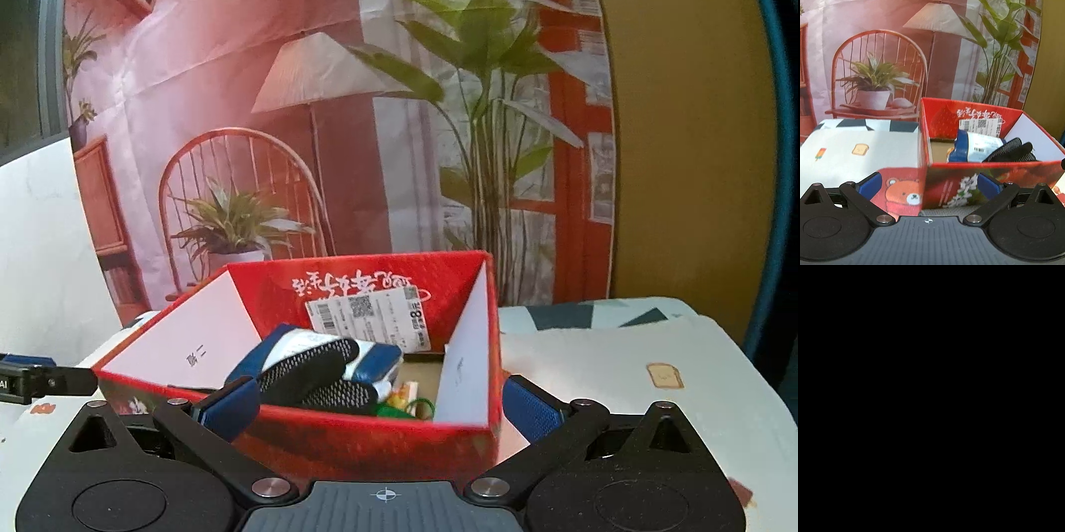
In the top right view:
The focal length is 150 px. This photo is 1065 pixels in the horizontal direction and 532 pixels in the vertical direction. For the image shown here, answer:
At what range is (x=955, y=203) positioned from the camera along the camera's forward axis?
22.1 cm

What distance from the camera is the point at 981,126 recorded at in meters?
0.405

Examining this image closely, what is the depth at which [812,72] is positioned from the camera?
0.474 m

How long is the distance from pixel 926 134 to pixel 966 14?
52.3cm

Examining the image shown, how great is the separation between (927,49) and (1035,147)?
1.583 feet

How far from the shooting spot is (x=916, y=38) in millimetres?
486

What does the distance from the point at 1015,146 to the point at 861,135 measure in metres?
0.402

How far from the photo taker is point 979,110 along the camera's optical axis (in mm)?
382

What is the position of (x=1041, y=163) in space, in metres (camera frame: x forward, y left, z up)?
(0.193, -0.174, -0.046)

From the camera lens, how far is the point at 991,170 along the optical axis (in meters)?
0.185

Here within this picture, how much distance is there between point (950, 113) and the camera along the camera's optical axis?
380 millimetres

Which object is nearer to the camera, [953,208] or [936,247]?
[936,247]

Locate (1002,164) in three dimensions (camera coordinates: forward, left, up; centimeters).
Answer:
(18.3, -9.2, -4.1)

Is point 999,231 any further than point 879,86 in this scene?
No

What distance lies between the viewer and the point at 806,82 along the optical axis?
48.7cm

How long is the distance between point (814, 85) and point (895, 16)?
0.451 meters

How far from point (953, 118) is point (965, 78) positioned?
0.945ft

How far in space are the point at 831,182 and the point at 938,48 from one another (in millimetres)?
547

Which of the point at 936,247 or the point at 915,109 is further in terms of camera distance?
the point at 915,109

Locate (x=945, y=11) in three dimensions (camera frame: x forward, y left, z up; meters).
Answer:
(0.433, -0.052, 0.448)

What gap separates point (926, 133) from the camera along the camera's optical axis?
226 millimetres

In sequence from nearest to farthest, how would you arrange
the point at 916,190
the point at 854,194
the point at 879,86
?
1. the point at 854,194
2. the point at 916,190
3. the point at 879,86

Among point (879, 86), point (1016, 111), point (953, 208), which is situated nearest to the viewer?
point (953, 208)
